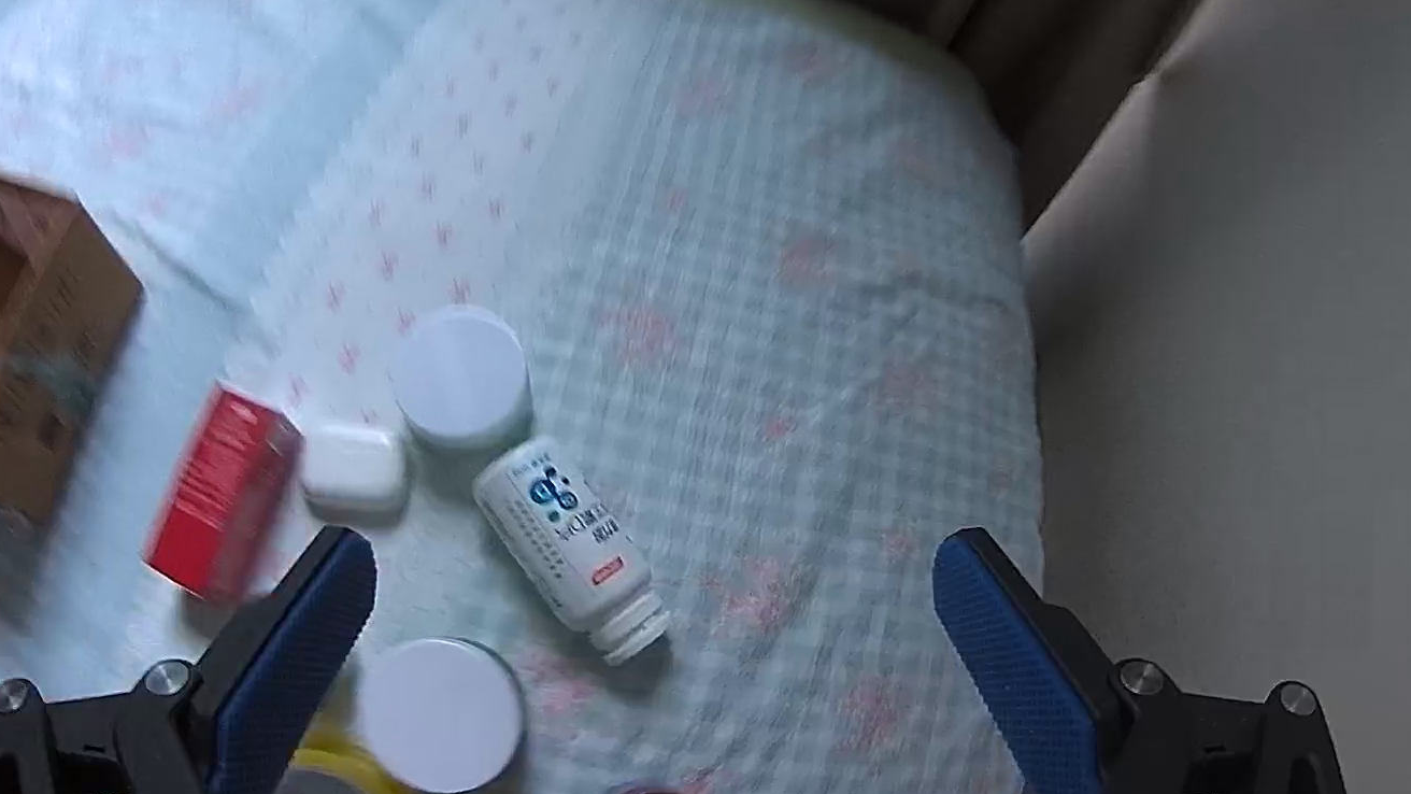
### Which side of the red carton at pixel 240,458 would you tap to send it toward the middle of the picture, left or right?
left

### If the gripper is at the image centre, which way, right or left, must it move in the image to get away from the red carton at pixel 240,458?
right

